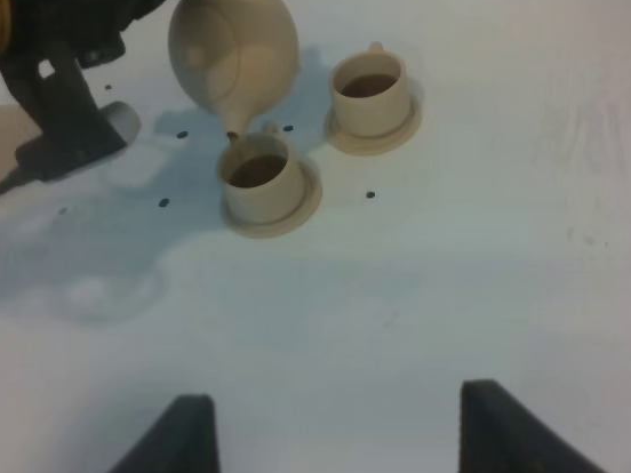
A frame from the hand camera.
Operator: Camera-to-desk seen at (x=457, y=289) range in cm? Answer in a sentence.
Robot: The distance between the lens and the desk seen at (x=457, y=289) is 40.1 cm.
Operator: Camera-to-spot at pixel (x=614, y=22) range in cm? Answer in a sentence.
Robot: The distance between the lens and the spot at pixel (x=614, y=22) is 51.6 cm.
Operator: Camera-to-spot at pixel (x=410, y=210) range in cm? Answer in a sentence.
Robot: The distance between the lens and the spot at pixel (x=410, y=210) is 44.6 cm.
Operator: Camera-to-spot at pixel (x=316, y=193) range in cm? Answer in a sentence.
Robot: The distance between the lens and the spot at pixel (x=316, y=193) is 47.2 cm.
